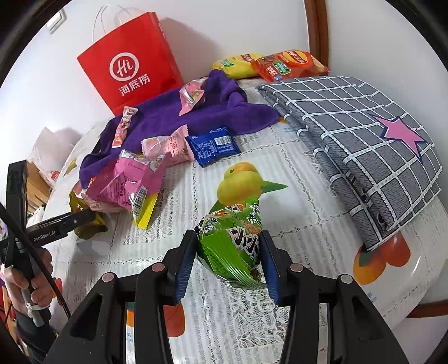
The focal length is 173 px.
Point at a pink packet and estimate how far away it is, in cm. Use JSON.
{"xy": [168, 147], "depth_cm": 22.7}
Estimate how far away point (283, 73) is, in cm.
30.9
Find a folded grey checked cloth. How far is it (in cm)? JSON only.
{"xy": [364, 135], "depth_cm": 16.1}
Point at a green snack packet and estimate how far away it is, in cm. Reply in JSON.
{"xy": [235, 243], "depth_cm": 10.6}
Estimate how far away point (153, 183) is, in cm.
19.3
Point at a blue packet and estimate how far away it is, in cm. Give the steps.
Position in the image: (215, 145)
Opposite edges: (193, 153), (233, 137)
Apparent size = sqrt((233 - 193)**2 + (153 - 137)**2) = 43 px
Actual size ~ 5.9 cm
Depth = focal length * actual size / apparent size = 173 * 5.9 / 43 = 23.7 cm
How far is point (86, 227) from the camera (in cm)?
19.8
